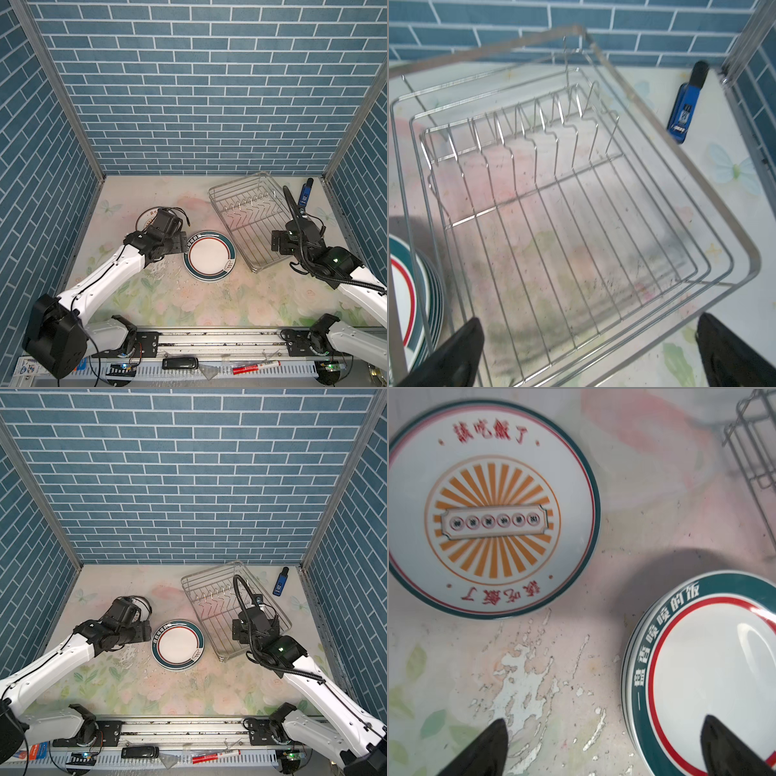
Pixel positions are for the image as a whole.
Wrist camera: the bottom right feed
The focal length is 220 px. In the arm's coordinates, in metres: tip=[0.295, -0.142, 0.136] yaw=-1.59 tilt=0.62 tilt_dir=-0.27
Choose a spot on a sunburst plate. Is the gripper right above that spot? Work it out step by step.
Sunburst plate: pixel (484, 509)
Spot straight below the gripper: (578, 672)
Error right in the picture ≈ -0.087 m
Error up in the picture ≈ 0.138 m
Picture right, in the arm's axes = (cos(yaw), sin(yaw)) = (cos(-1.59), sin(-1.59)) = (-0.019, -1.000)
Picture up, in the arm's axes = (-sin(yaw), cos(yaw)) = (1.000, -0.019)
Move = error right × picture right + error up × picture up = -0.087 × (-0.019, -1.000) + 0.138 × (1.000, -0.019) = (0.140, 0.084) m
Target = tip + move = (0.295, -0.142) + (0.140, 0.084) = (0.435, -0.058) m
Distance to move = √(0.140² + 0.084²) = 0.163 m
Lined up (within 0.02 m)? 0.163 ≥ 0.02, so no
